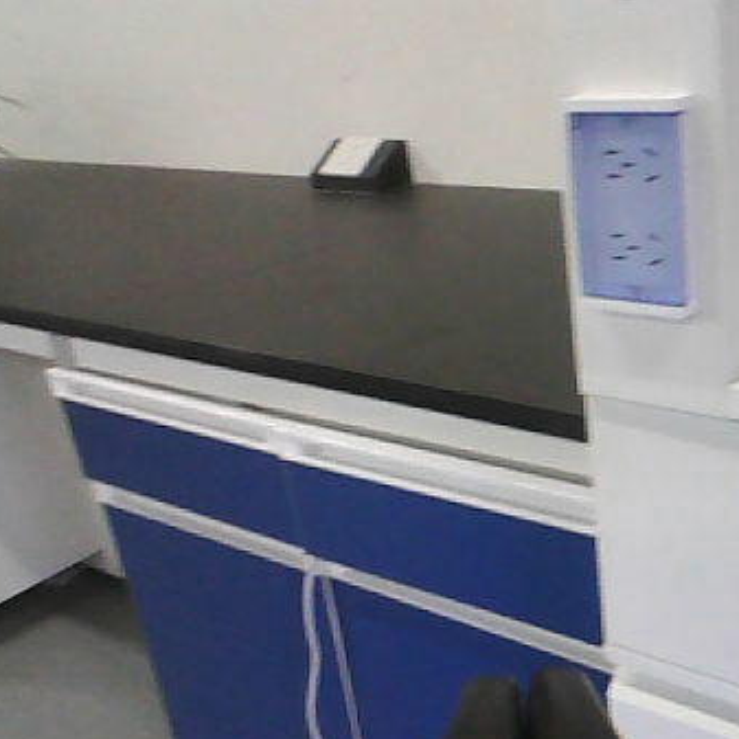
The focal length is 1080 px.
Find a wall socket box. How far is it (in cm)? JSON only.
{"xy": [628, 141], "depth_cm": 55.8}
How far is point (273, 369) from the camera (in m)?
1.014
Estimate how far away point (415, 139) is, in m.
1.692
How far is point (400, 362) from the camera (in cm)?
96.2
